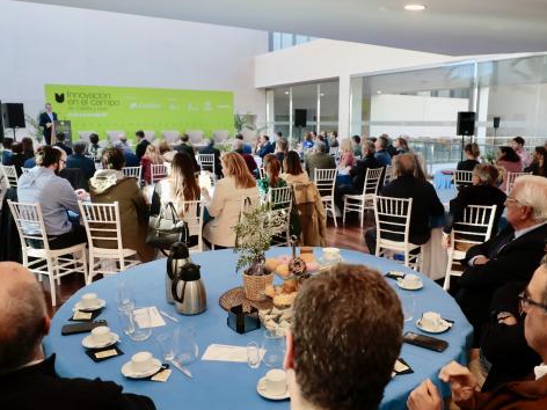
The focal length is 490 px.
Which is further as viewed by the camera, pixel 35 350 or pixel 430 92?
pixel 430 92

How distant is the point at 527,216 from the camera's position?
2.58m

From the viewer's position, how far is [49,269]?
4.22m

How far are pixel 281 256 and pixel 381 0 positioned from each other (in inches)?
110

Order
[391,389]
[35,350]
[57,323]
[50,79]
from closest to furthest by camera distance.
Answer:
[35,350], [391,389], [57,323], [50,79]

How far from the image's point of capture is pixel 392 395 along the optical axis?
1.54 meters

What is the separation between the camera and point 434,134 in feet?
37.9

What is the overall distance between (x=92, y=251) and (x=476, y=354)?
3234 mm

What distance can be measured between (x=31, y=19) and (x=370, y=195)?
1162cm

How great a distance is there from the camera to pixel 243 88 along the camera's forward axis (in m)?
17.4

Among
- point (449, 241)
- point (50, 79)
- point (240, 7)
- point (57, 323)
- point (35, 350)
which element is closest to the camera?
point (35, 350)

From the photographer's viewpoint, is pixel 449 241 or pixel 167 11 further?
pixel 167 11

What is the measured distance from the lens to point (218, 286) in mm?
2535

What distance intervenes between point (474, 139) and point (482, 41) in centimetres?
411

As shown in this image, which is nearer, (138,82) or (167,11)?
(167,11)

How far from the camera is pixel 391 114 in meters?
12.5

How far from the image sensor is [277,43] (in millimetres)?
17102

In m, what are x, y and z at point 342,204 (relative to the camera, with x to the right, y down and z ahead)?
(1.18, 0.00, 8.31)

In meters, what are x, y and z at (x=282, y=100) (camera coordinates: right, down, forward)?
(0.32, -3.66, 17.28)

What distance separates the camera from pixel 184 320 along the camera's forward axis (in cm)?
213

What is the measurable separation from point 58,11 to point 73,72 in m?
1.69

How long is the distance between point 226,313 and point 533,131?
30.8ft

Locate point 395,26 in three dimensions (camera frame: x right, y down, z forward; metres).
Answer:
(1.46, -2.12, 5.86)
